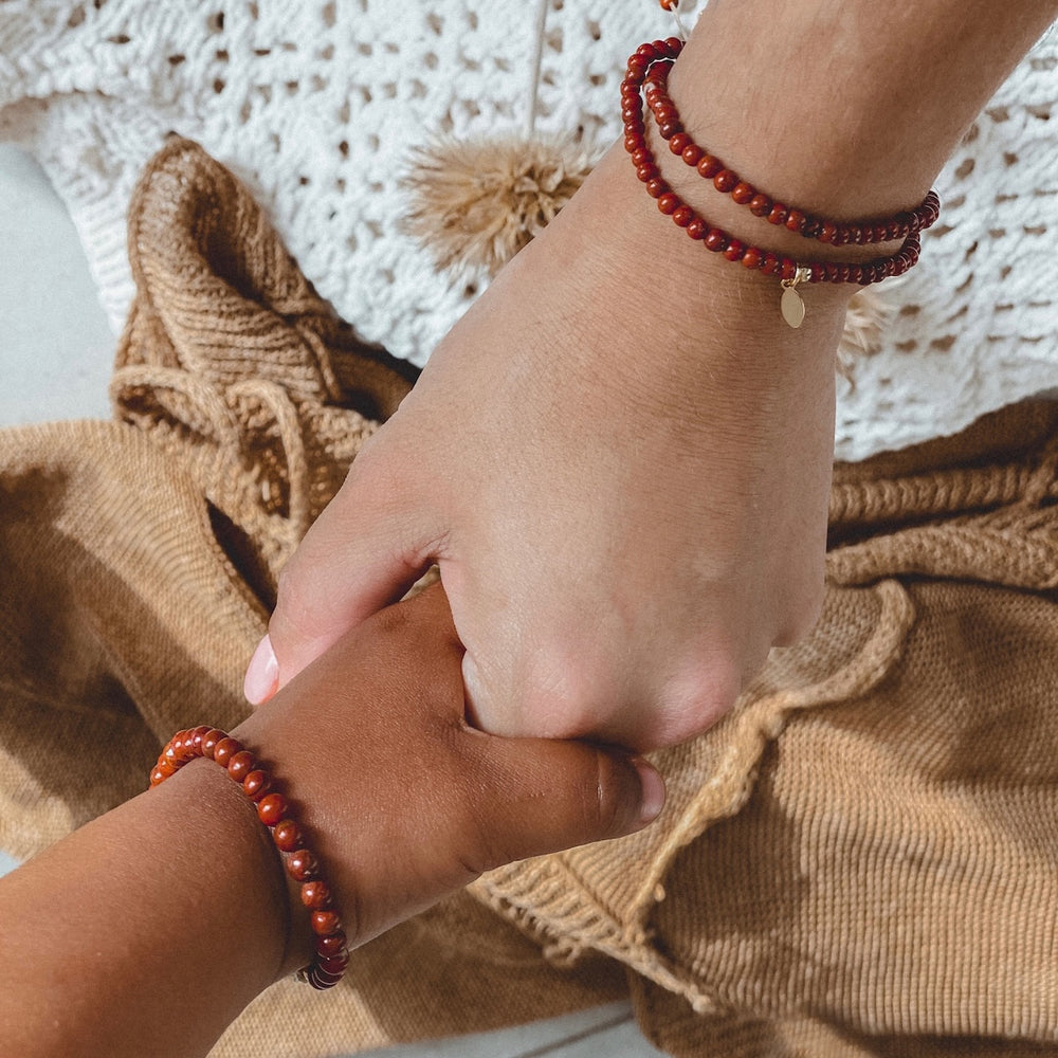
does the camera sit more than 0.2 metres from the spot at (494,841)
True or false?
true

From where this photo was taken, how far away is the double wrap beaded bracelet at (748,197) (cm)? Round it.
28 centimetres

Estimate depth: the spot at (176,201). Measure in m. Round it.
0.39 metres

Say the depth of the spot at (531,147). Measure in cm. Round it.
35 centimetres

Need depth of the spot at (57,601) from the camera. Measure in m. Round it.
0.40 metres

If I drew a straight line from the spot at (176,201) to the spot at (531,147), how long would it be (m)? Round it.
0.10 metres

